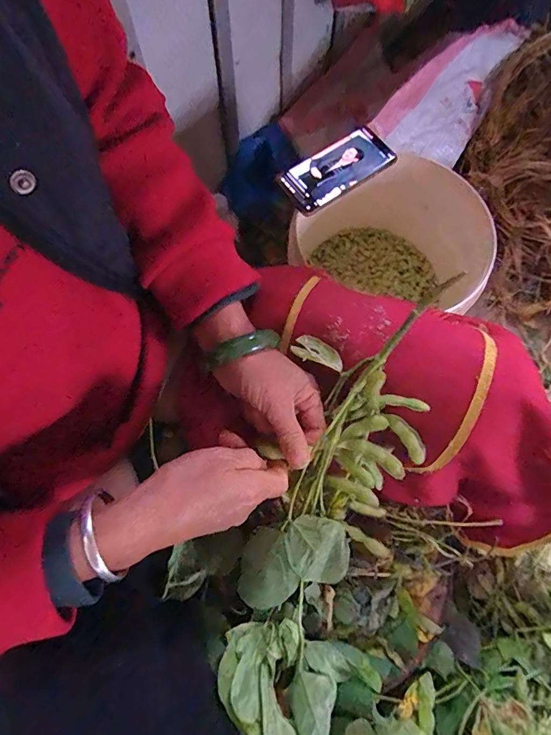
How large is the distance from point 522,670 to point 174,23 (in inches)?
33.61

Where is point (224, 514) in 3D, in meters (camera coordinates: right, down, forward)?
(-0.035, 0.100, 0.288)

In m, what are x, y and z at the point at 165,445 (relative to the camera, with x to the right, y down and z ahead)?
(-0.119, 0.085, 0.459)

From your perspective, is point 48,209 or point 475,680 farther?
point 475,680

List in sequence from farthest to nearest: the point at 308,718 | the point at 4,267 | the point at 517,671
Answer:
the point at 517,671 > the point at 308,718 > the point at 4,267

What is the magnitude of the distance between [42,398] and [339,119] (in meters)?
1.033

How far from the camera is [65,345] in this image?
28.3 centimetres

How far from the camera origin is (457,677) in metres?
0.417

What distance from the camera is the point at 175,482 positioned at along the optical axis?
0.273 metres

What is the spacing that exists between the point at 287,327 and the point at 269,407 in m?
0.076

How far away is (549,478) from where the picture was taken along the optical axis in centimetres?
36.9

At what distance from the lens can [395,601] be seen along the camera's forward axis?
0.407 metres

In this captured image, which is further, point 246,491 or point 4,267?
point 246,491

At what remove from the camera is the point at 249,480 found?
0.973 feet

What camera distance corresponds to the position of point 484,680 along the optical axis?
15.93 inches

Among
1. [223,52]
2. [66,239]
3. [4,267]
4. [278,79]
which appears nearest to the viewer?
[4,267]

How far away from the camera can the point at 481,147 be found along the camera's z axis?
87.4 cm

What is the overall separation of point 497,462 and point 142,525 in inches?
11.23

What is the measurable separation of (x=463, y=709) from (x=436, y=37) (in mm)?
1118

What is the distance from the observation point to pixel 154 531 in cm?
26.2

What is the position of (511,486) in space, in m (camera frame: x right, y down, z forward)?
(0.218, 0.110, 0.392)

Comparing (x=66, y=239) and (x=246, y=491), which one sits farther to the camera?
(x=246, y=491)

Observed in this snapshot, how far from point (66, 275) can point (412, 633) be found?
0.425 meters
